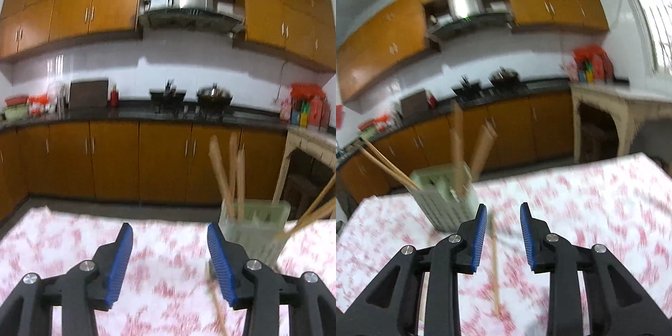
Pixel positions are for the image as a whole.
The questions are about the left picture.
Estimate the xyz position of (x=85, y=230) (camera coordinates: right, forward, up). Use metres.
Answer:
(-0.200, 0.438, -0.150)

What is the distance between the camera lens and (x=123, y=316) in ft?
0.816

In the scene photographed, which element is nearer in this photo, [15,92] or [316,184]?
[316,184]

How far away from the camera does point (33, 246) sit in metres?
0.358

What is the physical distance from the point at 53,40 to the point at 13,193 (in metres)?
1.429

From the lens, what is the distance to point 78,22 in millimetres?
1248

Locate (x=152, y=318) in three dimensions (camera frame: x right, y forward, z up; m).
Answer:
(-0.026, 0.250, -0.238)

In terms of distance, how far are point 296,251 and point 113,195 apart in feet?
4.821

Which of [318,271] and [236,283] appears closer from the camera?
[236,283]

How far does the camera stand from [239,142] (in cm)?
145.2

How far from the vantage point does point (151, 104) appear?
1.890m

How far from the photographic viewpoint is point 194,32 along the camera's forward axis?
1624 mm

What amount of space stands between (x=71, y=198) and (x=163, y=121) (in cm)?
108.2

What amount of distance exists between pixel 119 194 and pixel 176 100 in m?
0.913

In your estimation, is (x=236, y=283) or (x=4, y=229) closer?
(x=236, y=283)

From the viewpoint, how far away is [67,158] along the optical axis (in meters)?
1.490

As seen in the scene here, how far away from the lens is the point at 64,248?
1.223 ft
